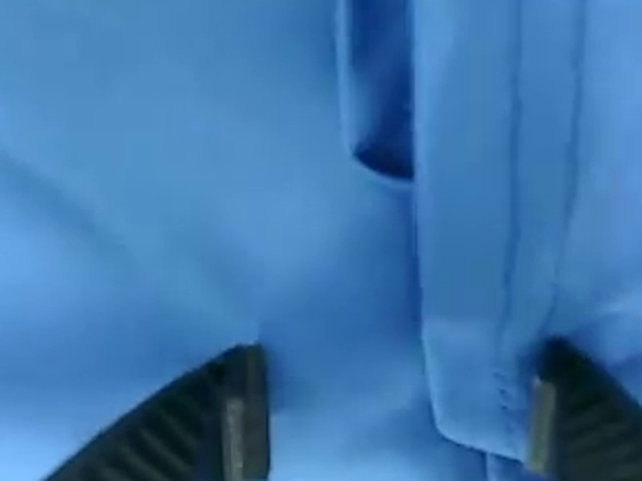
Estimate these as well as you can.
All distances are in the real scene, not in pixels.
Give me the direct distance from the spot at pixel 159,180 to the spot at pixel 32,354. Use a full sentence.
Between the spot at pixel 159,180 and the spot at pixel 32,354, the distance is 0.031 m.

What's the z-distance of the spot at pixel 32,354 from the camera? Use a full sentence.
From the look of it, the spot at pixel 32,354 is 0.121 m from the camera.

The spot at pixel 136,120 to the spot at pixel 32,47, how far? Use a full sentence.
Measured in 3D, the distance from the spot at pixel 136,120 to the spot at pixel 32,47 is 0.015 m.

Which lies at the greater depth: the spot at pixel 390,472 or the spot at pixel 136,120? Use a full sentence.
Seen from the camera, of the spot at pixel 390,472 and the spot at pixel 136,120 the further one is the spot at pixel 390,472.

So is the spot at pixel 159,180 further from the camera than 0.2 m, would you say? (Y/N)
N.

